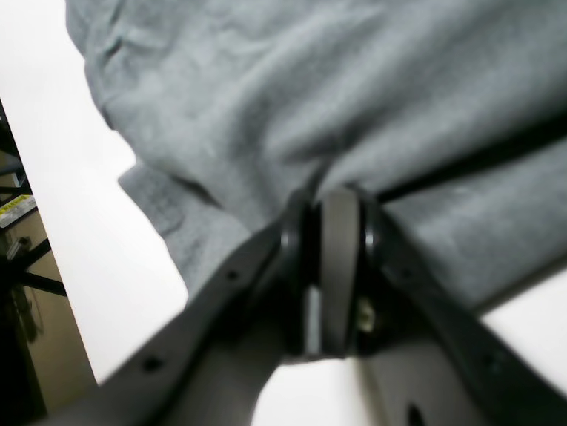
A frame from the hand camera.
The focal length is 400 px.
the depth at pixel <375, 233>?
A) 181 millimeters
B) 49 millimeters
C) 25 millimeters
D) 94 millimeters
D)

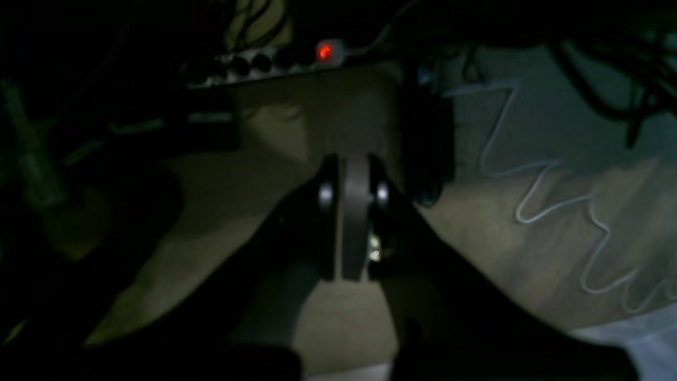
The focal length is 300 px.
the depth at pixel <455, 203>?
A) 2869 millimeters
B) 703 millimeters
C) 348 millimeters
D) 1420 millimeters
C)

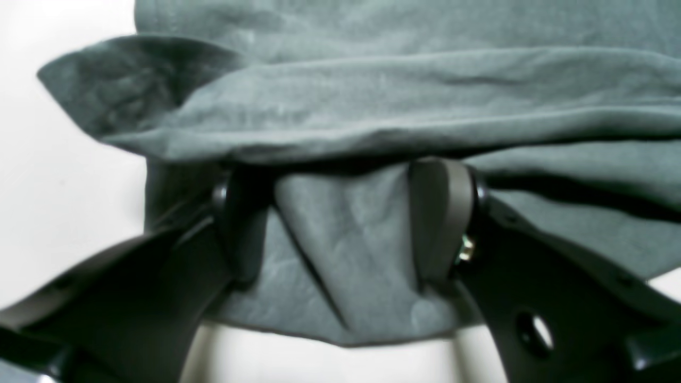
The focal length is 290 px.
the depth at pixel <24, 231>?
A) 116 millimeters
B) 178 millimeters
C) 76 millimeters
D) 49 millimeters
A)

